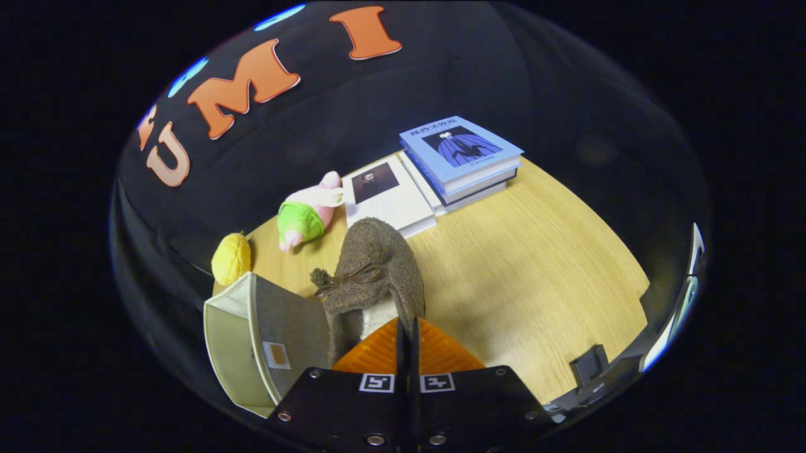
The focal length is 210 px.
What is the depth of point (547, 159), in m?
0.691
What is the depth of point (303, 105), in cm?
42.9
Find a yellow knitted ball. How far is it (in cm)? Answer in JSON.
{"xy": [236, 244], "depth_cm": 42.0}
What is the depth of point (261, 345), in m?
0.139
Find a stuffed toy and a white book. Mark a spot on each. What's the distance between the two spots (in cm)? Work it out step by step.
Stuffed toy: at (309, 205), depth: about 37.6 cm
White book: at (385, 197), depth: about 41.2 cm
Gap across the image: about 15.1 cm
Depth gap = 41.2 - 37.6 = 3.6 cm
Distance = sqrt(gap across the image^2 + depth gap^2) = sqrt(15.1^2 + 3.6^2) = 15.5 cm
